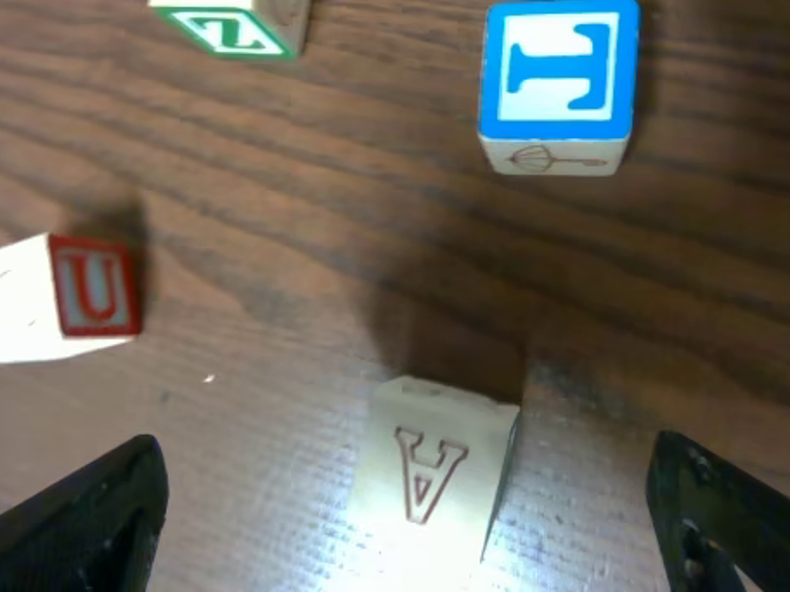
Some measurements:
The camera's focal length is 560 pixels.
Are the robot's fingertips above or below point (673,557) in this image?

above

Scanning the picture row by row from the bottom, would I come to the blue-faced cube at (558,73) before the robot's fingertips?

no

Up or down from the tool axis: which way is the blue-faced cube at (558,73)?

up

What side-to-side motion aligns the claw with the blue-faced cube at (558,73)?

right by 3.2 centimeters

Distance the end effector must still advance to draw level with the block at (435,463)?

~1.7 centimeters

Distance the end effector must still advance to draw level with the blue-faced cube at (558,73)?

~4.8 centimeters

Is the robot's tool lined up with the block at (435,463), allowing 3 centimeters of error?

yes

